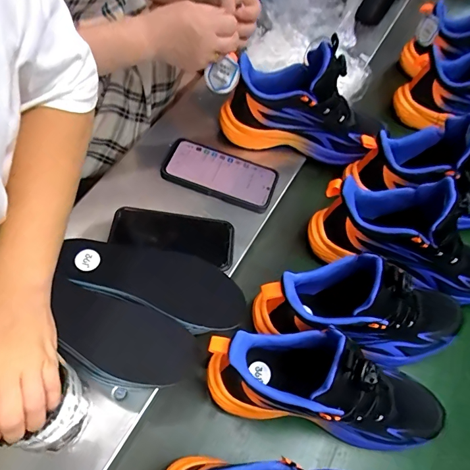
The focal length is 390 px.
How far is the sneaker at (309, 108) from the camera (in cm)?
56.4
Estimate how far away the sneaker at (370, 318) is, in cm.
44.2
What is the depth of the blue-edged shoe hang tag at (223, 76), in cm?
54.2
